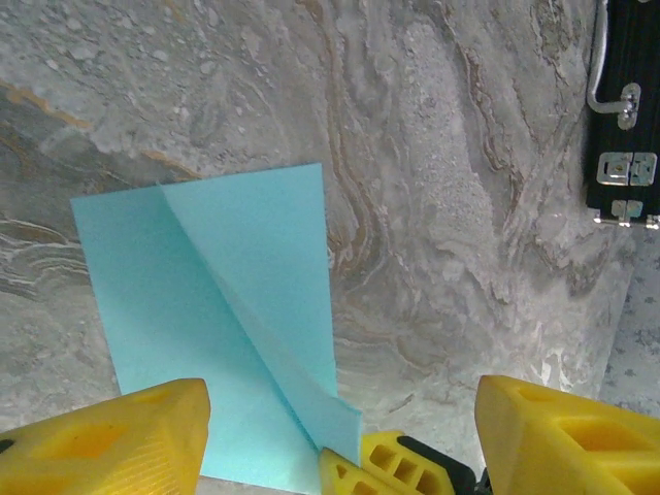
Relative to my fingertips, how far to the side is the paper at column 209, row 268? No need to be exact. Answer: left: 51mm
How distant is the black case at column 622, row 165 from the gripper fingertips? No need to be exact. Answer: 366mm
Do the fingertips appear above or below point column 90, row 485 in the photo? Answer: above
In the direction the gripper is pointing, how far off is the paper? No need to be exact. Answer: 70mm
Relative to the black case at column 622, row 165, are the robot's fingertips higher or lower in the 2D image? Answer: lower
